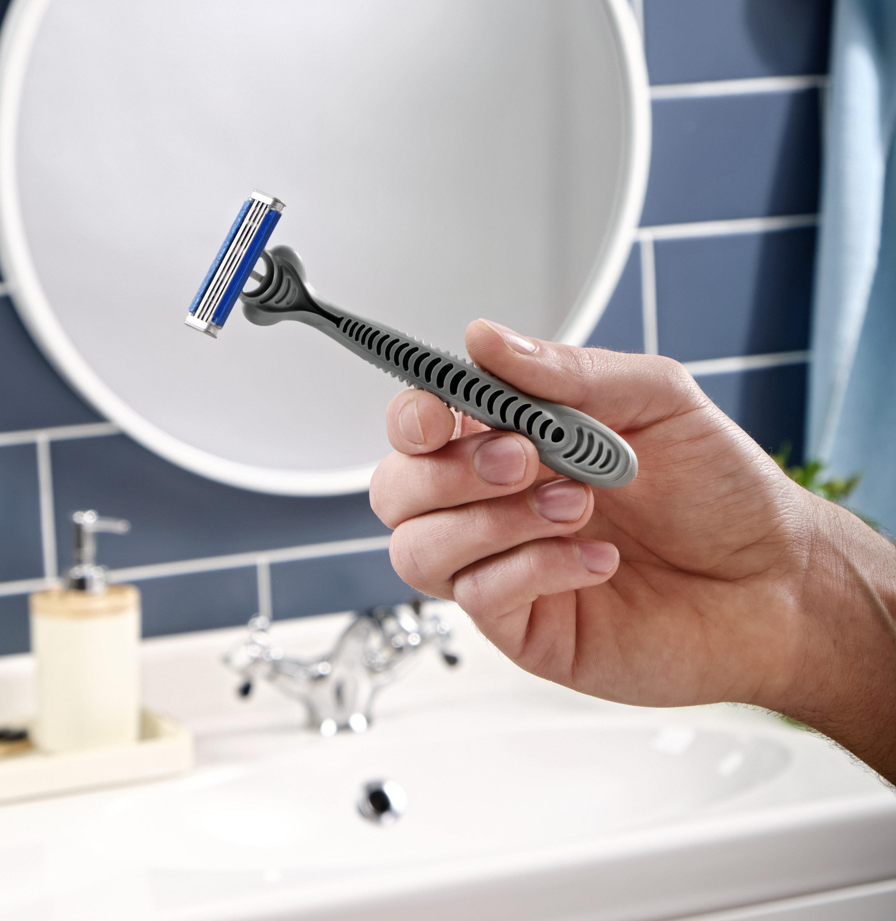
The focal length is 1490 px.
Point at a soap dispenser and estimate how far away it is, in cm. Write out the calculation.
Pixel: (87, 651)
Opposite edges: (83, 747), (92, 511)
Apparent size = √((92 - 83)² + (747 - 511)²) = 236 px
Actual size ≈ 15.6 cm
Depth = focal length · actual size / apparent size = 1490 · 15.6 / 236 = 98.5 cm
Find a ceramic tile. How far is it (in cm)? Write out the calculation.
Pixel: (188, 507)
Opposite edges: (55, 488), (387, 532)
Apparent size = √((387 - 55)² + (532 - 488)²) = 335 px
Actual size ≈ 24.7 cm
Depth = focal length · actual size / apparent size = 1490 · 24.7 / 335 = 109.9 cm
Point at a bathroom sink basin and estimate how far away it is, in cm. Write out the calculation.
Pixel: (442, 798)
Opposite edges: (77, 836), (784, 759)
Apparent size = √((784 - 77)² + (836 - 759)²) = 711 px
Actual size ≈ 48.7 cm
Depth = focal length · actual size / apparent size = 1490 · 48.7 / 711 = 102.1 cm
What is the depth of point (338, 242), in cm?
109.8
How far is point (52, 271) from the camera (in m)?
1.041
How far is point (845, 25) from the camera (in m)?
1.165
